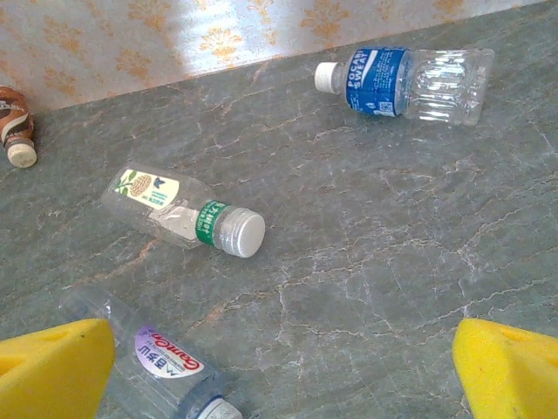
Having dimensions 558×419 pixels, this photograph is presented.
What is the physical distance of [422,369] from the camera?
0.228 metres

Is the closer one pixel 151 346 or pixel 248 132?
pixel 151 346

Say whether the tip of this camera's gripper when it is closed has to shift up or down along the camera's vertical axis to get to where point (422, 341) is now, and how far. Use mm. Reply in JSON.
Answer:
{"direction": "down", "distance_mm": 59}

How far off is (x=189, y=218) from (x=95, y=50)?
1.170 ft

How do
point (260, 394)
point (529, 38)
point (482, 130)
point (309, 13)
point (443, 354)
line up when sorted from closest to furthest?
point (443, 354) → point (260, 394) → point (482, 130) → point (529, 38) → point (309, 13)

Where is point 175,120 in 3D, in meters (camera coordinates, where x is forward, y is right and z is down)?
(0.456, -0.143, -0.115)

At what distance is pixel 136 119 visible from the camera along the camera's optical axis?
0.487m

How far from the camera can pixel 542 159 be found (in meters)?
0.281

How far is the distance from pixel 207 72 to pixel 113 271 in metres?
0.308

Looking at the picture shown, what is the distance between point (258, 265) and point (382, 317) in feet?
0.372

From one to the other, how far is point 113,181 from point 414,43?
372mm

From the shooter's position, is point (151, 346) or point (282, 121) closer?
point (151, 346)

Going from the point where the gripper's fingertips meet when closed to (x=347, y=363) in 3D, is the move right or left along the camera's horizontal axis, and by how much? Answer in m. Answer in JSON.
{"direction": "right", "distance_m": 0.046}

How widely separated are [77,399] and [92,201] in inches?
15.43

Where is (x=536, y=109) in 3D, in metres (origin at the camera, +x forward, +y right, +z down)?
(0.308, 0.232, -0.088)

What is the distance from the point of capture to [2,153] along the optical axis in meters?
0.546

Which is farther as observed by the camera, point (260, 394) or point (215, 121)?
point (215, 121)

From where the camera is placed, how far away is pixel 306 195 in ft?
1.084

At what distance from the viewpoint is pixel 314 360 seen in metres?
0.250

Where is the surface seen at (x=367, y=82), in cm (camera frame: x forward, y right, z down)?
(31.2, 7.8, -11.4)

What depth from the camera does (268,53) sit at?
46.5 cm

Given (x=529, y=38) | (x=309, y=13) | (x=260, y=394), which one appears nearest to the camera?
(x=260, y=394)

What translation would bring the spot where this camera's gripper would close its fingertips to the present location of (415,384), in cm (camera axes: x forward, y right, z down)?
(13.1, 8.8, 8.3)

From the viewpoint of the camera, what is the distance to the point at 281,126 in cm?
39.1

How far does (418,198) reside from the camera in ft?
0.966

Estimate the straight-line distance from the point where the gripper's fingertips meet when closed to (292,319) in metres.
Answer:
0.186

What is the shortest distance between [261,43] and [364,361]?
40.0 centimetres
